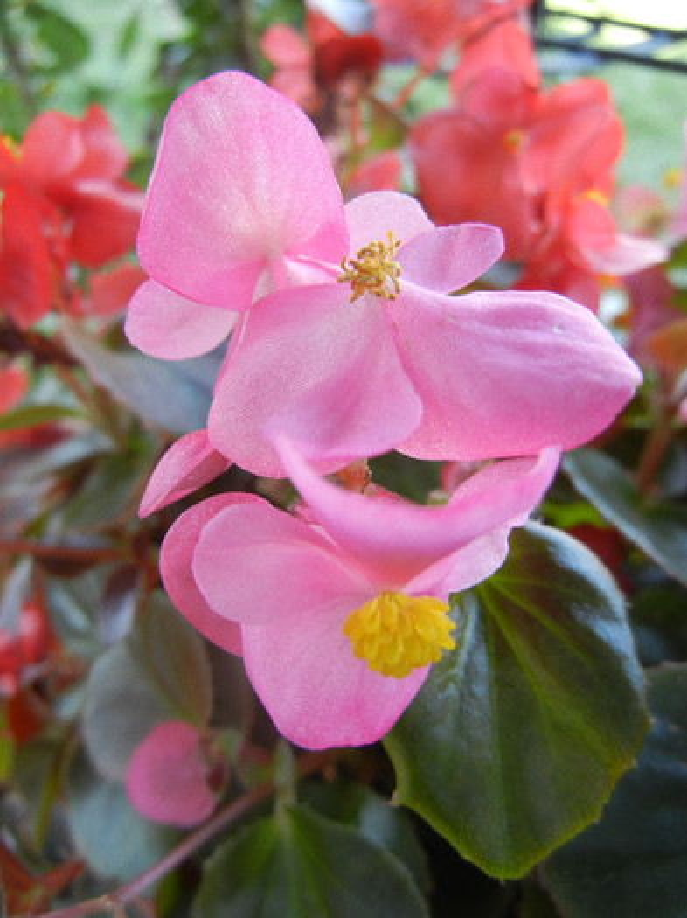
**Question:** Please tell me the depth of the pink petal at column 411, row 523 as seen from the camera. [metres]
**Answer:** Around 0.079 metres.

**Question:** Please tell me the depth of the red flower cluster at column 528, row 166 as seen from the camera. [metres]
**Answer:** Around 0.153 metres.

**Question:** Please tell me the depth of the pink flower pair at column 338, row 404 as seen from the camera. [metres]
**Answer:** Around 0.091 metres.

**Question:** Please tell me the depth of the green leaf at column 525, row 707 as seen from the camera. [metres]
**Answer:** Around 0.107 metres.

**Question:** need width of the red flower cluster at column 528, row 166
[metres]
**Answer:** Around 0.038 metres.

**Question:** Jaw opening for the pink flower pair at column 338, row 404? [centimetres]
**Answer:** Around 3.9 centimetres.

